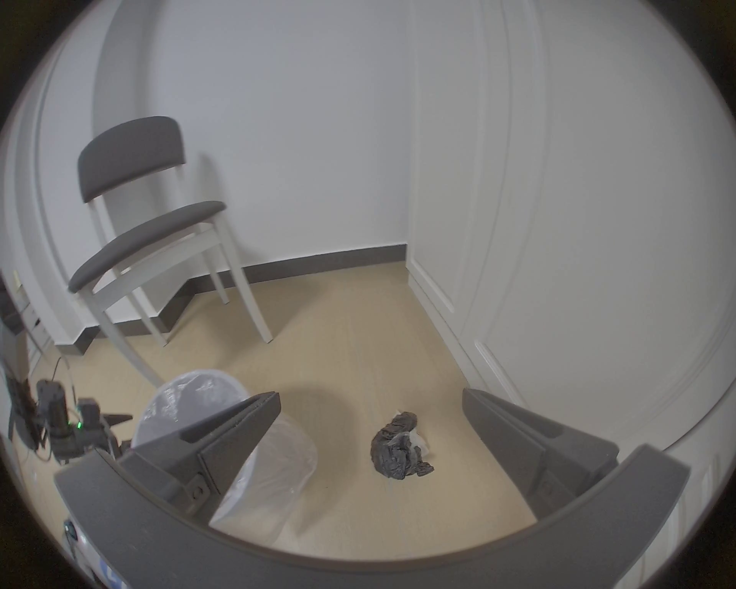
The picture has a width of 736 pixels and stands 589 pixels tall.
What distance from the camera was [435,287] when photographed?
0.576 metres

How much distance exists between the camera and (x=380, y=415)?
0.420 meters

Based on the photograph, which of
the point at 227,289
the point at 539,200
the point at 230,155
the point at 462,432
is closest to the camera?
the point at 539,200

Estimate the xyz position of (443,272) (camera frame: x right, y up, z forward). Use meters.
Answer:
(0.201, 0.061, 0.506)

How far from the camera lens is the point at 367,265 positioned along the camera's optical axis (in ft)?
3.213

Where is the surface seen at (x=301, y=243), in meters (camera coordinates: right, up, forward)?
(-0.298, 0.232, 0.848)

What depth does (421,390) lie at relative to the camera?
0.465 m

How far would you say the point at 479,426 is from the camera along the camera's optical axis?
0.238 ft

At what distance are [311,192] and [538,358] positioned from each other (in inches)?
33.92

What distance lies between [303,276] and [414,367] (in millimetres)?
666

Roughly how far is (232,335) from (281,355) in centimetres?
23.6

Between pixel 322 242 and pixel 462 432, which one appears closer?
pixel 462 432

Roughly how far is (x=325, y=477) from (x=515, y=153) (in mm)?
657

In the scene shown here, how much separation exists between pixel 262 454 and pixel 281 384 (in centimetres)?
33.2

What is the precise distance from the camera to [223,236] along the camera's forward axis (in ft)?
1.272

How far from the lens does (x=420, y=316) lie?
68.3cm

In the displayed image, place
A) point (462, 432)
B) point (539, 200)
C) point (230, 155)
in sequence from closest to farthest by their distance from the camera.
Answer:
point (539, 200) → point (462, 432) → point (230, 155)

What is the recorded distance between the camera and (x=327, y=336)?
2.042ft

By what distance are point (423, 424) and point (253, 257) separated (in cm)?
91.3

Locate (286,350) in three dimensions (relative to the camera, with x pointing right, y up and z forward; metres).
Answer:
(-0.254, -0.169, 0.579)

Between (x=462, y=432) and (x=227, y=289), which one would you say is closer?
(x=462, y=432)

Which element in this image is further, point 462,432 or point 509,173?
point 462,432

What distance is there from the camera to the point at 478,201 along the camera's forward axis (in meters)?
0.320
